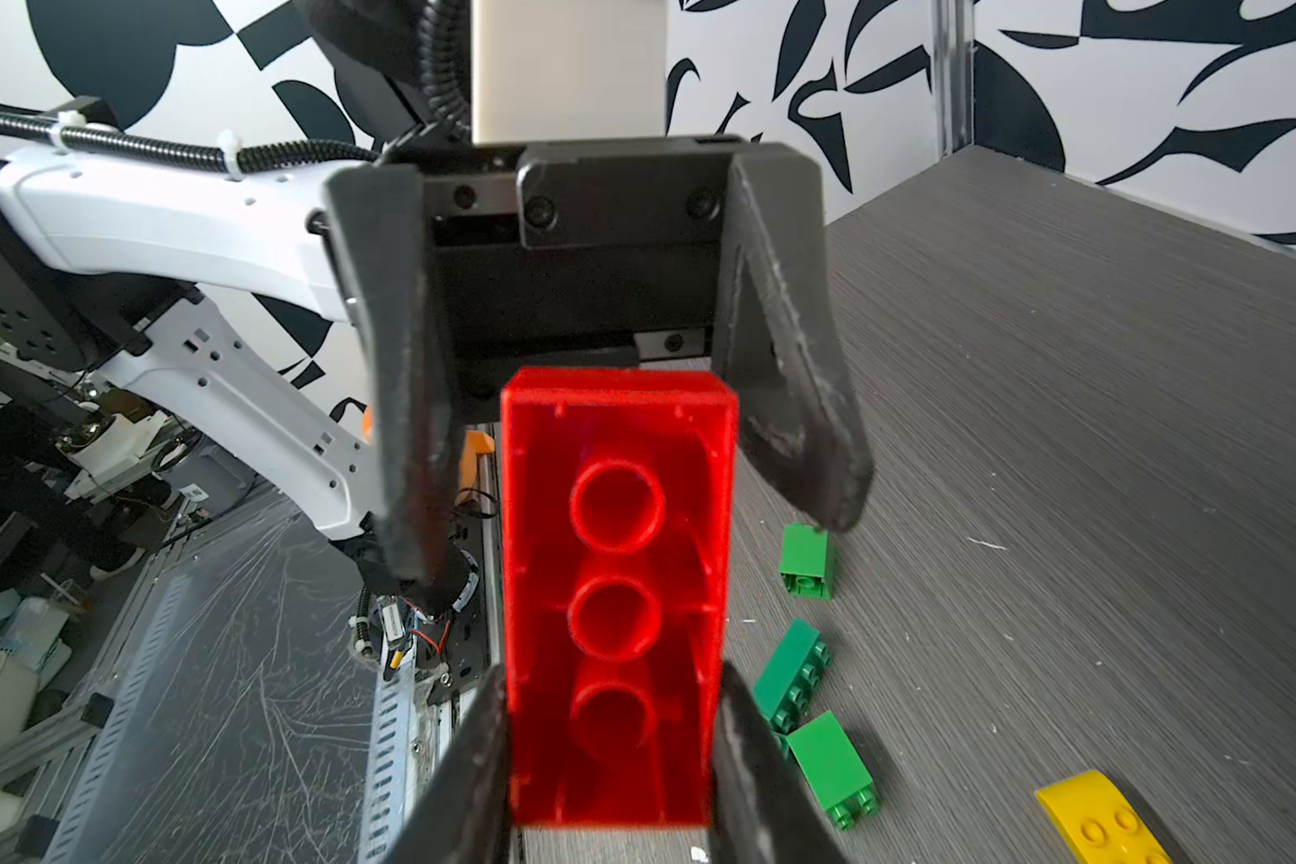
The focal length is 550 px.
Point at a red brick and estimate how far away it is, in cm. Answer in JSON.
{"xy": [618, 593], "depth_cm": 8.3}
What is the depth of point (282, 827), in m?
0.463
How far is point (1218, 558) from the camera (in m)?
0.334
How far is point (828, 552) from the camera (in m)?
0.408
